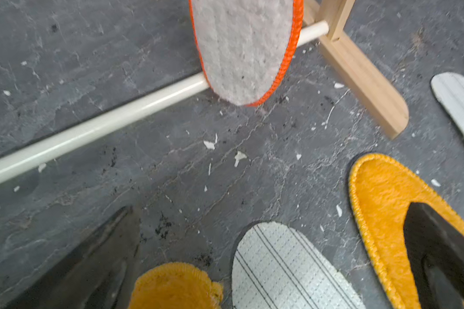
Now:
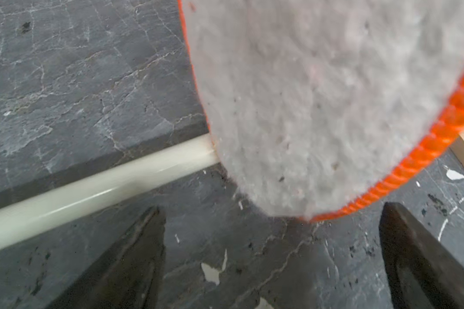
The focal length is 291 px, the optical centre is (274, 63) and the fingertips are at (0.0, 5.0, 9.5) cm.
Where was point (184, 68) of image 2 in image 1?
[173, 44]
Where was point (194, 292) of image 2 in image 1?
[202, 154]
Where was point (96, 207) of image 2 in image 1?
[139, 117]
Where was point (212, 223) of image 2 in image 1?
[206, 122]
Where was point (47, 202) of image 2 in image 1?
[109, 117]
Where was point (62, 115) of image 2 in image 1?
[99, 79]
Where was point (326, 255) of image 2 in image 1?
[270, 129]
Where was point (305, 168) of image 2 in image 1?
[253, 68]
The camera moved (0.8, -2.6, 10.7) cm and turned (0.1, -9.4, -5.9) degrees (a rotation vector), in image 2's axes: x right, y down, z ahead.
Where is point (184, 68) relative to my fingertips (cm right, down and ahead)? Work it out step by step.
In image 1: (173, 44)
Lens distortion: small
Without the rotation = (173, 44) rotated by (-0.1, 9.4, 5.9) degrees = (226, 38)
Shift in x = 226 − 184 = 42 px
Pixels from centre = 226 − 274 = -48 px
Depth = (focal length × move right − pixels from centre × move ahead) ÷ shift = (291 × 0.8 − (-48) × 10.7) ÷ 42 = (232.8 − (-513.6)) ÷ 42 = 746.4 ÷ 42 = 17.8 cm
Right of the camera = (x − centre x) × depth ÷ focal length = (184 − 274) × 17.8 ÷ 291 = -5.5 cm
Down from the camera = (y − centre y) × depth ÷ focal length = (68 − 63) × 17.8 ÷ 291 = 0.3 cm
From the fingertips = (right, down, depth) − fingertips = (-5.5, 0.3, 17.8) − (0.0, 5.0, 9.5) = (-5.5, -4.7, 8.3) cm
Would the fingertips close on that exact spot? no
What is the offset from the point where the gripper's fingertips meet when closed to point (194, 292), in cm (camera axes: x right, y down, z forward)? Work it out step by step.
In image 1: (202, 154)
Lens distortion: small
Without the rotation = (202, 154) rotated by (-0.1, 9.4, 5.9) degrees = (242, 147)
Shift in y = 147 − 292 = -145 px
Pixels from centre = 147 − 63 = 84 px
Depth = (focal length × move down − pixels from centre × move ahead) ÷ shift = (291 × (-2.6) − 84 × 10.7) ÷ (-145) = (-756.6 − 898.8) ÷ (-145) = -1655.4 ÷ (-145) = 11.4 cm
Right of the camera ≈ -3.1 cm
Down from the camera ≈ 8.4 cm
From the fingertips = (right, down, depth) − fingertips = (-3.1, 8.4, 11.4) − (0.0, 5.0, 9.5) = (-3.1, 3.4, 1.9) cm
Would the fingertips close on that exact spot? no
